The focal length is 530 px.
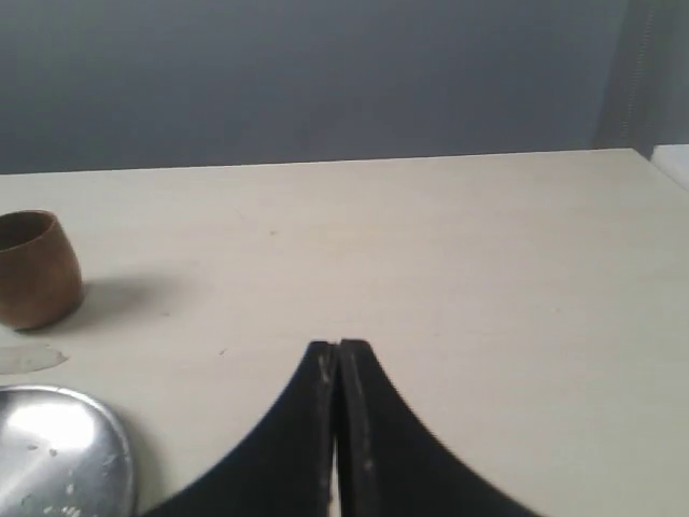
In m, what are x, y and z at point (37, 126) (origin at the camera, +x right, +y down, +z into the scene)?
(-0.496, -0.179, 0.869)

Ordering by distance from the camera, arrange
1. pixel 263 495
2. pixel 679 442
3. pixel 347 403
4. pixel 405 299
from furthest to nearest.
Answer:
pixel 405 299, pixel 679 442, pixel 347 403, pixel 263 495

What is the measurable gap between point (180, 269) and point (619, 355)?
364mm

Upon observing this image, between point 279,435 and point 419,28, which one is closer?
point 279,435

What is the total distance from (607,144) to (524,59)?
9.46 inches

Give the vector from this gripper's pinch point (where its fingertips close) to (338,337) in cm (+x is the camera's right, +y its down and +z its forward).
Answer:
(-0.3, 4.4, 27.9)

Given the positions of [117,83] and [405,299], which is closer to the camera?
[405,299]

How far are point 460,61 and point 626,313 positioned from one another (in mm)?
570

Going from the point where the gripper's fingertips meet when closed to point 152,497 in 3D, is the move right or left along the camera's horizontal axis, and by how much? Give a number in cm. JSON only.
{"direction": "left", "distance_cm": 10.5}

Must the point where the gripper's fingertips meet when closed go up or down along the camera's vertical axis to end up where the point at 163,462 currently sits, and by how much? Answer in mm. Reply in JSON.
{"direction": "down", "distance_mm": 101}

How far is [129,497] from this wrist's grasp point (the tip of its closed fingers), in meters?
0.23

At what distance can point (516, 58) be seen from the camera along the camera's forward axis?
0.87 meters

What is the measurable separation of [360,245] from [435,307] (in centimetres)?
11.3

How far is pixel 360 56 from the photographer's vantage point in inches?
33.24

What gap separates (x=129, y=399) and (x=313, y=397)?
313 millimetres

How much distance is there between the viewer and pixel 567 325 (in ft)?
1.31

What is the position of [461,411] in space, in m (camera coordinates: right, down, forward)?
(0.075, 0.110, 0.336)

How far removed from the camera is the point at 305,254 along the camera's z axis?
499 mm

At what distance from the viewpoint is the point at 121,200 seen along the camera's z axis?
613 mm

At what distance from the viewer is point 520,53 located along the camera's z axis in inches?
34.05

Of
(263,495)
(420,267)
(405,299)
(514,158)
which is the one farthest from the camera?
(514,158)

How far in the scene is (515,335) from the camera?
393 mm

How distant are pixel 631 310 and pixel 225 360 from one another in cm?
31.0

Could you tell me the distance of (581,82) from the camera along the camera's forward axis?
2.952 feet

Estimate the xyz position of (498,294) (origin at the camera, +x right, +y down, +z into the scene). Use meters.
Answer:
(0.127, 0.047, 0.434)

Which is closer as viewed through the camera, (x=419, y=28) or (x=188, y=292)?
(x=188, y=292)

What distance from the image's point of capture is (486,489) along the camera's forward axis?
0.07 metres
